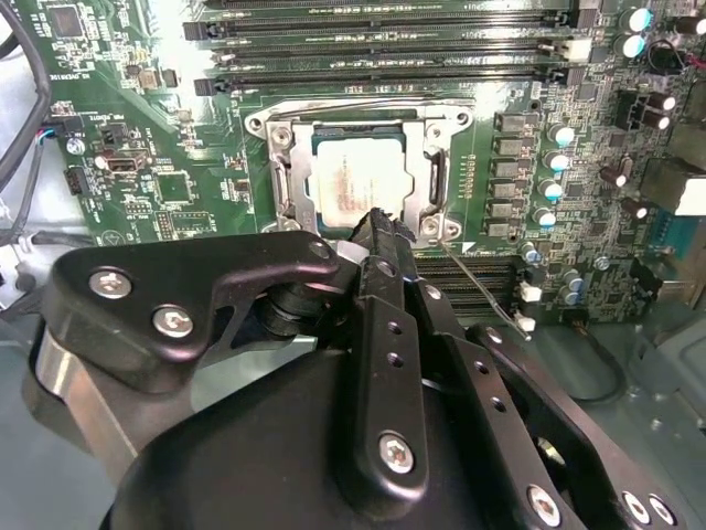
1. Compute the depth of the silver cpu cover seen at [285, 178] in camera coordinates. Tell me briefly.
Looks like 20.6 centimetres.
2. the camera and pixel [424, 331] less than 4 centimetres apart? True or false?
false
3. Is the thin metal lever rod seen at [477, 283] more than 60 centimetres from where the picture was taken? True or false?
false
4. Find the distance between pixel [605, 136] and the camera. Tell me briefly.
Pixel [605, 136] sits about 20.0 centimetres away.
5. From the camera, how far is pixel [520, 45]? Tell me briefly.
Maybe 17.9 centimetres.
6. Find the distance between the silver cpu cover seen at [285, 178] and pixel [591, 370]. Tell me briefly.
18.2 centimetres or so.
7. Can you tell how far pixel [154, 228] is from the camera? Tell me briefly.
It's 22.7 centimetres away.
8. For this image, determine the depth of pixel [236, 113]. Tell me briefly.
I'd say 19.7 centimetres.
